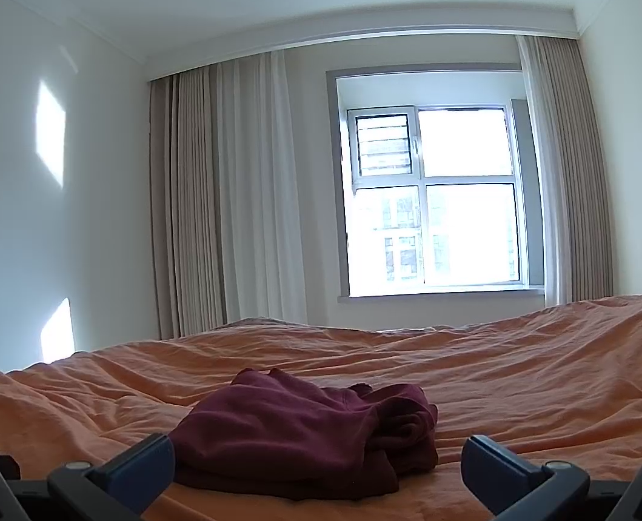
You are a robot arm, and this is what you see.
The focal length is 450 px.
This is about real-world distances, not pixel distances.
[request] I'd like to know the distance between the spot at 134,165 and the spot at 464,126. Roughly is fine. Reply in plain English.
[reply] It's about 9 feet.
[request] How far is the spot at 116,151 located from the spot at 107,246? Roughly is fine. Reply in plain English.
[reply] It comes to 2 feet.
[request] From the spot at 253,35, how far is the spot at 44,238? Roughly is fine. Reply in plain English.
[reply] They're about 7 feet apart.
